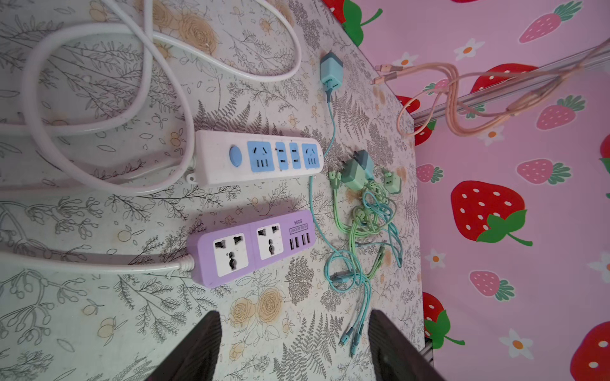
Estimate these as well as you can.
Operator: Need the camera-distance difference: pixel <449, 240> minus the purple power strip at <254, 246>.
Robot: By about 18.1 inches.
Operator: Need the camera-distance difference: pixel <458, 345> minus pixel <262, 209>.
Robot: By about 13.9 inches.
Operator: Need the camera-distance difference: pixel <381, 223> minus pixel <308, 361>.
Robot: By about 8.1 inches.
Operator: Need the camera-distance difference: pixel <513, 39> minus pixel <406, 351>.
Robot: By about 18.0 inches.
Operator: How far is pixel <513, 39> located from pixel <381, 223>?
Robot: Approximately 21.1 inches.
